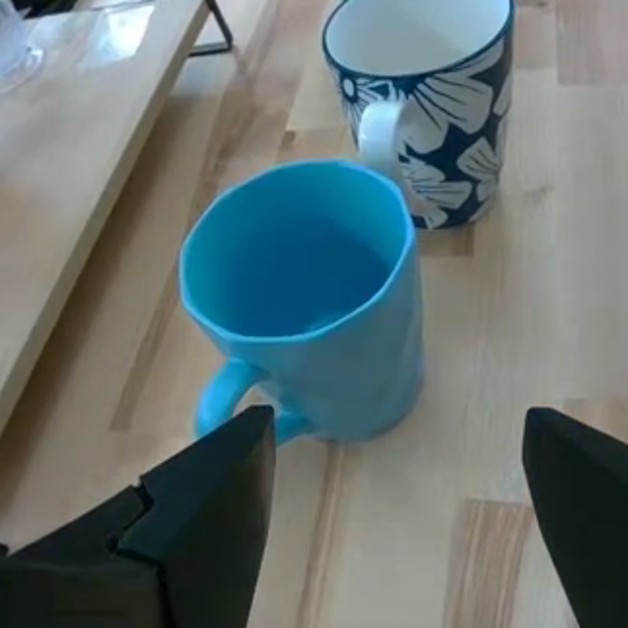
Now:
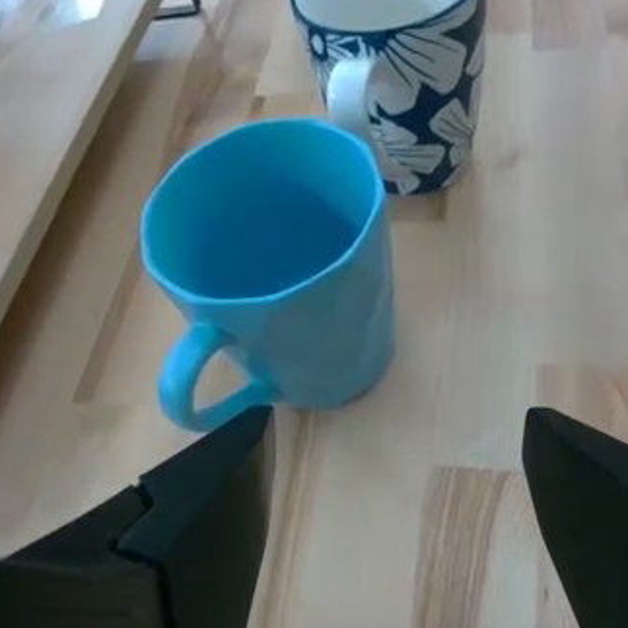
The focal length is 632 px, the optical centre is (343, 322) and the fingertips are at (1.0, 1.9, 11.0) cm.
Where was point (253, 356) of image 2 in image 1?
[287, 390]
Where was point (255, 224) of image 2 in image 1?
[288, 261]
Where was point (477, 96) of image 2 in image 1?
[503, 134]
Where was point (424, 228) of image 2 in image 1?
[451, 262]
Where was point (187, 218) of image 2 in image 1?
[223, 258]
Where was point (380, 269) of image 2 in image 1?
[410, 305]
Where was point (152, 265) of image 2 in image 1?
[190, 303]
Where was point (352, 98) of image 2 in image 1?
[382, 140]
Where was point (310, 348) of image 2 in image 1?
[342, 384]
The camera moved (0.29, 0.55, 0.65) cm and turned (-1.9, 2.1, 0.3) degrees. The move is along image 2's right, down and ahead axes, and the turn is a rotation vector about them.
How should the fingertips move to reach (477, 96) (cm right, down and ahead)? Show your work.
Match in image 1: (503, 134)
Lens distortion: small, but the point shifts too little to triangulate reliably
Depth ≈ 29.8 cm
Right of the camera = (x − centre x) × depth / focal length = (477 − 343) × 29.8 / 632 = 6.3 cm
Down from the camera = (y − centre y) × depth / focal length = (96 − 322) × 29.8 / 632 = -10.7 cm
Offset = (right, down, depth) − fingertips = (6.3, -10.7, 29.8) − (1.0, 1.9, 11.0) = (5.3, -12.6, 18.8) cm
Would the fingertips close on that exact spot? no
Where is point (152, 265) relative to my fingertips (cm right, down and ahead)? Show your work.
Match in image 1: (190, 303)
Lens distortion: small
Corrected for the turn = (190, 303) rotated by (1.9, -2.1, -0.3) degrees = (165, 283)
Shift in y = 283 − 265 = 18 px
Pixels from centre = 283 − 322 = -39 px
Depth = (focal length × move down − pixels from centre × move ahead) / shift = (632 × 0.55 − (-39) × 0.65) / 18 = (347.6 − (-25.35)) / 18 = 372.95 / 18 = 20.7 cm
Right of the camera = (x − centre x) × depth / focal length = (152 − 343) × 20.7 / 632 = -6.3 cm
Down from the camera = (y − centre y) × depth / focal length = (265 − 322) × 20.7 / 632 = -1.9 cm
Offset = (right, down, depth) − fingertips = (-6.3, -1.9, 20.7) − (1.0, 1.9, 11.0) = (-7.3, -3.8, 9.7) cm
Would the fingertips close on that exact spot? no
